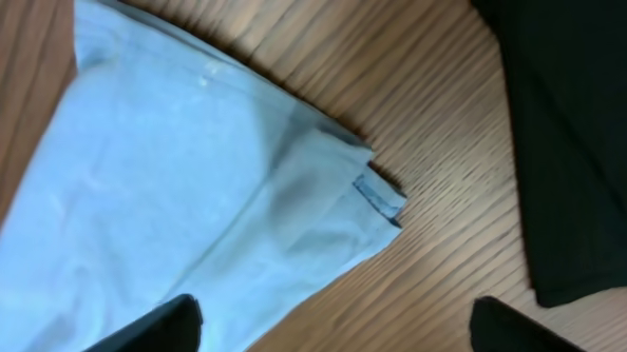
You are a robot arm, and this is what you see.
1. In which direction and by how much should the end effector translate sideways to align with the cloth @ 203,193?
left: 7.5 centimeters
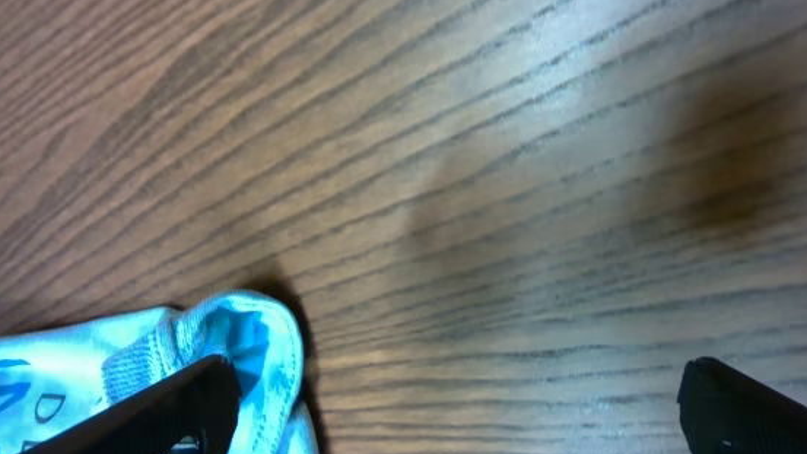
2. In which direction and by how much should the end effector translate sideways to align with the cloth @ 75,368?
left: 17.0 centimeters
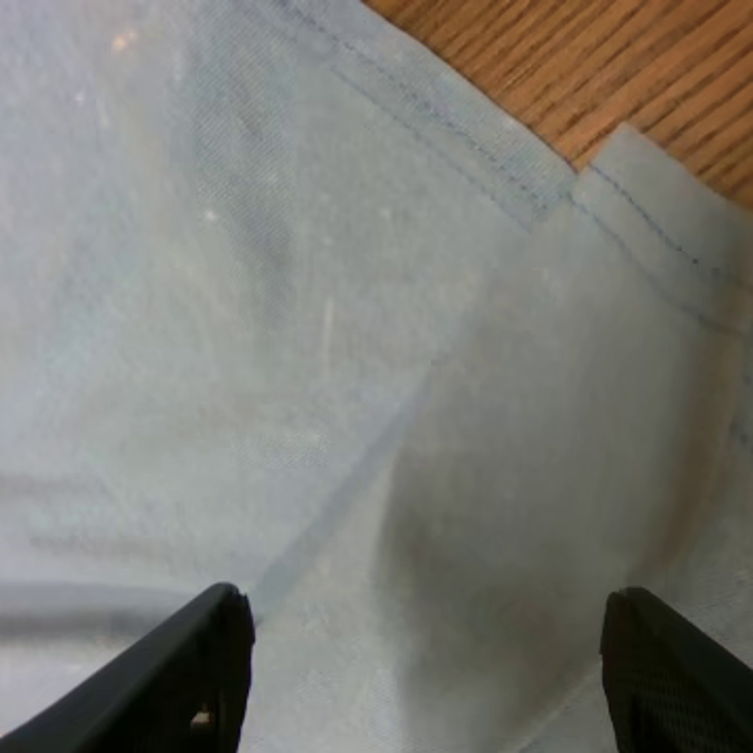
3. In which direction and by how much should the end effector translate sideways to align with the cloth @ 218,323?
left: 5.0 centimeters
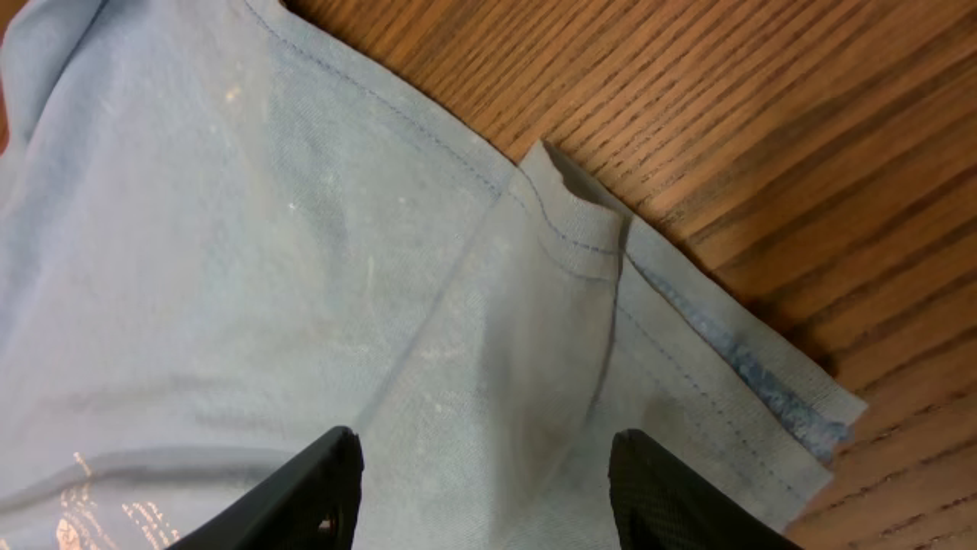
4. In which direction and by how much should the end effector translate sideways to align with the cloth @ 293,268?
left: 7.0 centimeters
